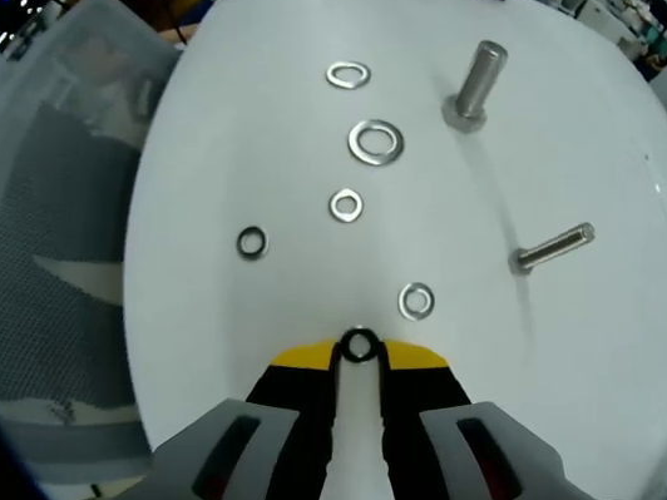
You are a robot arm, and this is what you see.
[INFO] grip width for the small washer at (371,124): 3.4 cm.
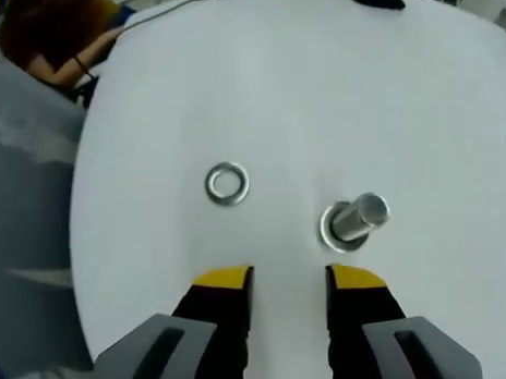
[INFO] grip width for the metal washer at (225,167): 3.5 cm.
